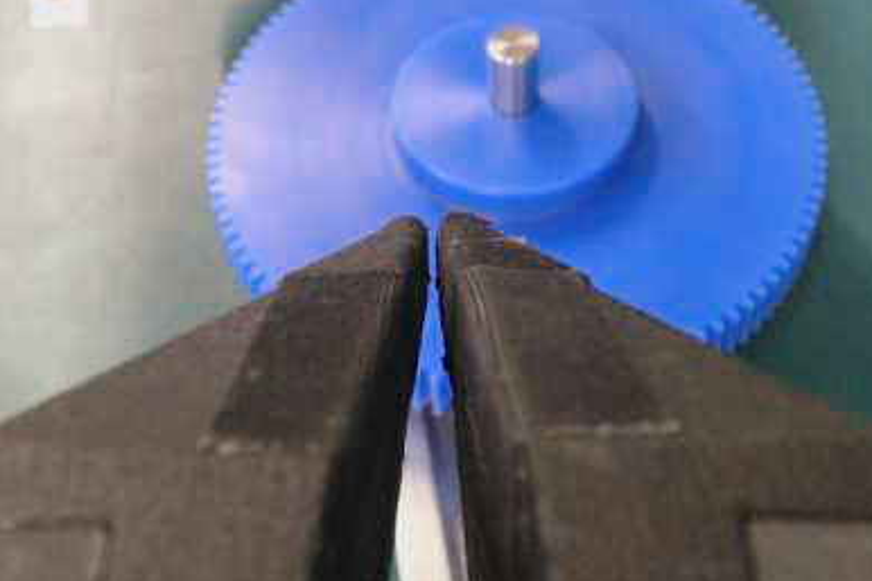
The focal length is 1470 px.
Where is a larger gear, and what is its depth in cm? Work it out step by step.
Position in the image: (694, 197)
Edges: (221, 88), (825, 158)
Size in pixels = sqrt((825 - 221)**2 + (158 - 88)**2) = 608 px
Actual size ~ 14.8 cm
Distance = focal length * actual size / size in pixels = 1470 * 14.8 / 608 = 35.8 cm
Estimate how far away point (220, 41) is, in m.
0.46
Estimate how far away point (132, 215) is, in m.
0.41
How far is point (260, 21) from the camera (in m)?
0.46
